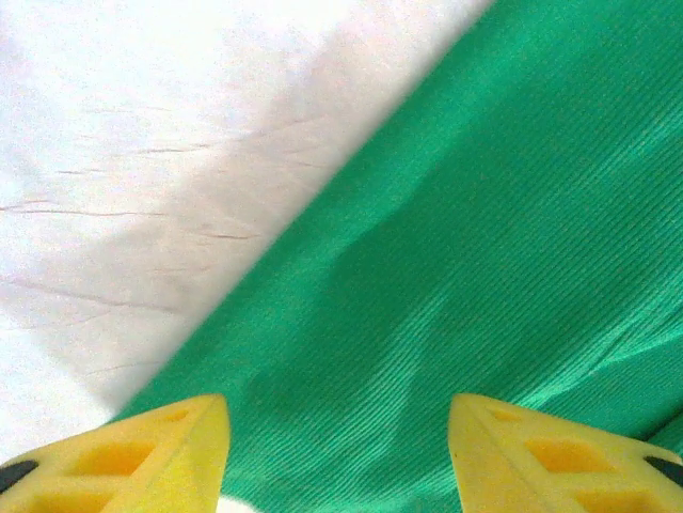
**What is the direct line distance between the spot at pixel (33,238) and the spot at pixel (322,431) in mm? Format: JSON**
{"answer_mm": 91}

**Camera-to-spot at pixel (53,348) range in mm? Format: JSON**
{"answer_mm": 113}

**What depth would a depth sensor at the camera report for the spot at pixel (51,415) in mm? Format: JSON**
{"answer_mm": 121}

**What is the depth value of the spot at pixel (437,34) in mm? Format: JSON**
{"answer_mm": 93}

**Is the spot at pixel (322,431) nearer than 230 millimetres to the camera or not? Format: JSON**
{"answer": true}

